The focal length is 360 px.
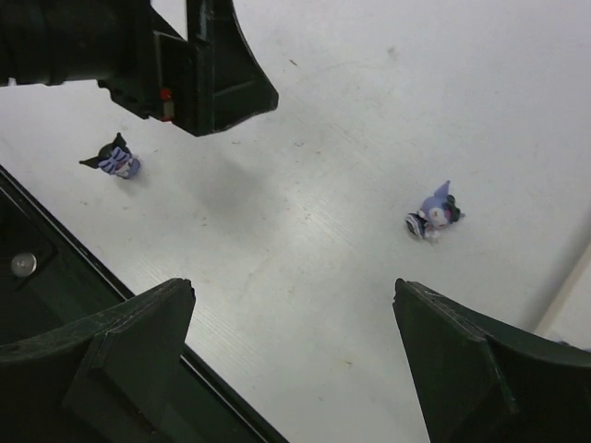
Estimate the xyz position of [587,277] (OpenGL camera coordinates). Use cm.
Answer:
(28.6, -5.5, -35.0)

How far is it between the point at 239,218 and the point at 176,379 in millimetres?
196

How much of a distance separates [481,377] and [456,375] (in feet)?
0.044

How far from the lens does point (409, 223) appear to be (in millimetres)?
426

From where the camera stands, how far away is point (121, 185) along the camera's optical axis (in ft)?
1.464

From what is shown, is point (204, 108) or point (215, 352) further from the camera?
point (215, 352)

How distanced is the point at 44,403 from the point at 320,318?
0.367 meters

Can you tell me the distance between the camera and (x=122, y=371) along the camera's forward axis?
0.088m

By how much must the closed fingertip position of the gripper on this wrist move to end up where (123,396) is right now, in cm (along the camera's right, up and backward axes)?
(-3.9, -2.5, 6.0)

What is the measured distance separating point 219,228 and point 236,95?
22.0 centimetres

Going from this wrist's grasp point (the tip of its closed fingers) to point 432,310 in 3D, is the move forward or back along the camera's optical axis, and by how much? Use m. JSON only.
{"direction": "back", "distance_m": 0.045}

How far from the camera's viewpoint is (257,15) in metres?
0.483

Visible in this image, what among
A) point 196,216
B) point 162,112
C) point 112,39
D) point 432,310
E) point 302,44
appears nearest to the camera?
point 432,310

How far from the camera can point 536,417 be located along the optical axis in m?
0.060

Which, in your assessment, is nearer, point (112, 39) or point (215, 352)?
point (112, 39)

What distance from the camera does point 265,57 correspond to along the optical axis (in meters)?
0.472

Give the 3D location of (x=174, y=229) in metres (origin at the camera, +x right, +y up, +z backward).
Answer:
(-0.142, -0.011, -0.435)

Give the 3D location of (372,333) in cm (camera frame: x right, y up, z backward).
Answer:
(8.9, -12.7, -40.8)

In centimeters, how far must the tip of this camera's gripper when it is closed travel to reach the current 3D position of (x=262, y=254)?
28.1

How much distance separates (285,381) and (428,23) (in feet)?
1.583

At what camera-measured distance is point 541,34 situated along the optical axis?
0.468 m

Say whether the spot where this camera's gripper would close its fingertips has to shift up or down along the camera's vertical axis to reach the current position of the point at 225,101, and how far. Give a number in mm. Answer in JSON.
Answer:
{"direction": "up", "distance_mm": 96}

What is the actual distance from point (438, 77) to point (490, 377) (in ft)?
1.527

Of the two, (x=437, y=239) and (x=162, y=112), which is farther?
(x=437, y=239)

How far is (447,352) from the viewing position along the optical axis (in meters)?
0.095

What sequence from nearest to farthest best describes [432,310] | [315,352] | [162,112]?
[432,310] < [162,112] < [315,352]

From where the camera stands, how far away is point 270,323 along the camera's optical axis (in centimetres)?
41.3
